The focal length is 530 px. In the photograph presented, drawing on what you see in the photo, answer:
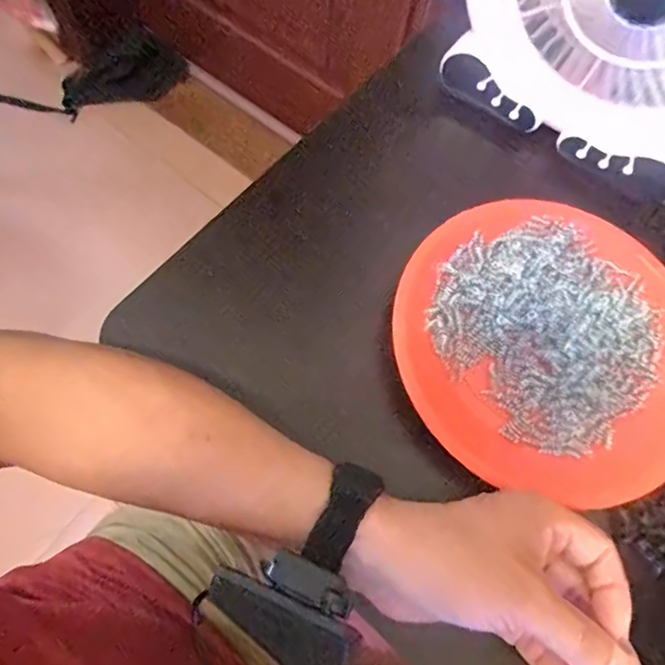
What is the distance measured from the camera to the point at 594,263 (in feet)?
1.203

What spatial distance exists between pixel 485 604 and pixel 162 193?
1401 mm

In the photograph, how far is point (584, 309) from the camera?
0.357 metres

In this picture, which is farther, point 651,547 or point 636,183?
point 636,183

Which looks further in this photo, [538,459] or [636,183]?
[636,183]

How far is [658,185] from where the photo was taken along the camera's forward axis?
0.376 m

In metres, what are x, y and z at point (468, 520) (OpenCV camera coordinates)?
(0.067, 0.092, 0.272)

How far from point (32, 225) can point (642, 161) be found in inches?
51.48

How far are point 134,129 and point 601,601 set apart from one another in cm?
133.5

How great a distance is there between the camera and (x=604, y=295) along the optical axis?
0.360 meters

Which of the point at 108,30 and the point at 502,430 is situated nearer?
the point at 502,430

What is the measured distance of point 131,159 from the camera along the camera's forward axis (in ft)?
4.379

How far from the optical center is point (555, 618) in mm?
255

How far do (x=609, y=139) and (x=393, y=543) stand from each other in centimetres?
32.1

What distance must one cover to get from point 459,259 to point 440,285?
23 mm

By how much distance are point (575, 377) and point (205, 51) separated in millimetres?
1251

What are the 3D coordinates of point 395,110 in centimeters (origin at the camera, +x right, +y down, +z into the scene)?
(5.3, -18.8, 43.0)

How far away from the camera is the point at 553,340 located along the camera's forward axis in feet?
1.163

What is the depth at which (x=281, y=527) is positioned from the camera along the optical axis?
28.3 cm

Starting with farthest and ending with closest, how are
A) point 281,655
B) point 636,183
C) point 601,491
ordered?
point 281,655 → point 636,183 → point 601,491

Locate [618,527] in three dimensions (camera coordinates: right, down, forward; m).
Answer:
(0.170, 0.114, 0.331)

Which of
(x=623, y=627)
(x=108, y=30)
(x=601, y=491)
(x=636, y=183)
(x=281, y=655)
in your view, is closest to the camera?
(x=623, y=627)

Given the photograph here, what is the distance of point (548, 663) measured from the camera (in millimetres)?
285
